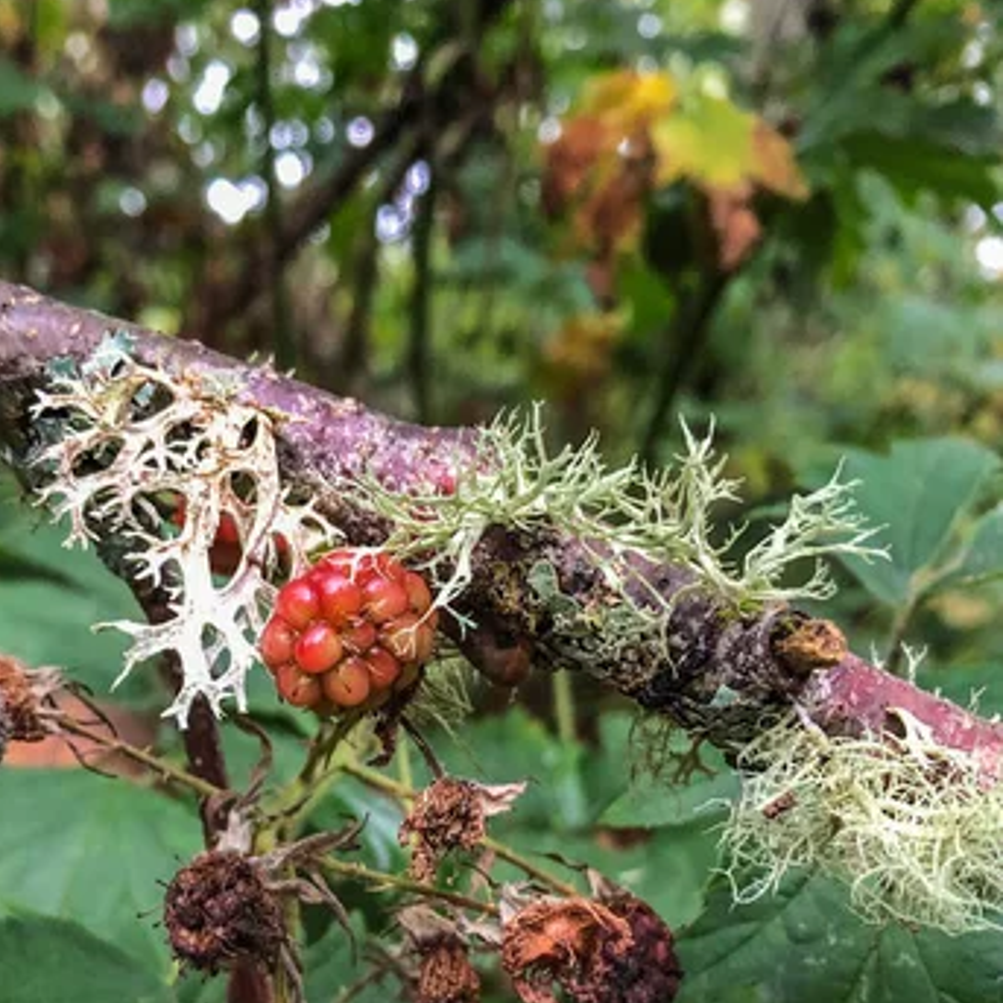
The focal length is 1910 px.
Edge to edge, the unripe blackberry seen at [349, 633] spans 1.5 centimetres.
